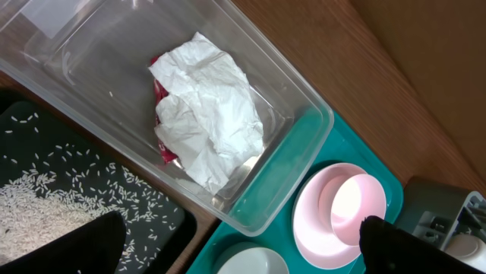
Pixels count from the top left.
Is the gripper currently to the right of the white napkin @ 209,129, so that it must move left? yes
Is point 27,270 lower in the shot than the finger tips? yes
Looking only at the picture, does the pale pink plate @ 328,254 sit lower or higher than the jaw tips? lower
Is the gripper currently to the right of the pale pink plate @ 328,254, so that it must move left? no
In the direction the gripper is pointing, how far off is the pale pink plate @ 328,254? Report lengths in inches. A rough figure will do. 9 in
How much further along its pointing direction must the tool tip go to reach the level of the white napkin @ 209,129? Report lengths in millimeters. 208 mm
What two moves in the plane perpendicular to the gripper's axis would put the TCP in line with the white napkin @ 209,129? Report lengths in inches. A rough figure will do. left 2 in, down 2 in
